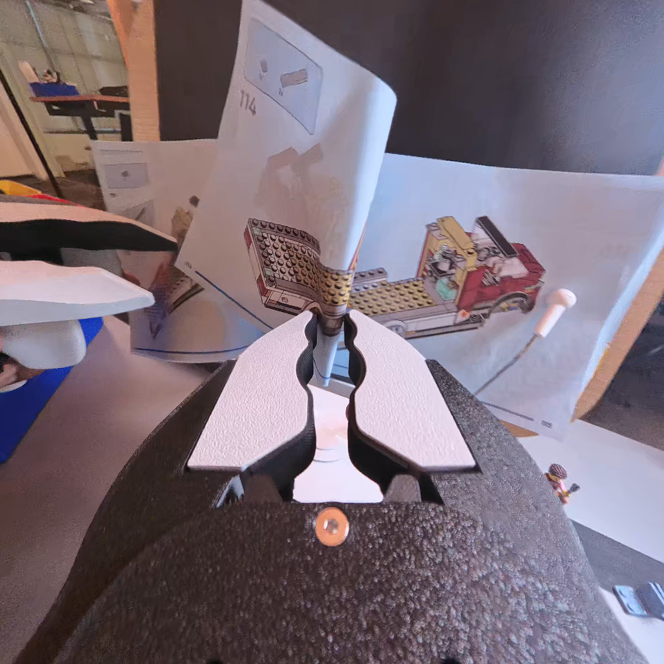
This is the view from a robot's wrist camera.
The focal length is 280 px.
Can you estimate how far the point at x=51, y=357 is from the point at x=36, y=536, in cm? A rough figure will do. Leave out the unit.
23
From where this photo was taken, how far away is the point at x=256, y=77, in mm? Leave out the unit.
122
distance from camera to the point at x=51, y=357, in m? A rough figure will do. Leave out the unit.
0.14
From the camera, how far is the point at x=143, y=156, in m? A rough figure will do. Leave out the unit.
0.21
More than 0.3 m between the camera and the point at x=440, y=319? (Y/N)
N.
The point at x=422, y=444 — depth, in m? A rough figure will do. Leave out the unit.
0.07
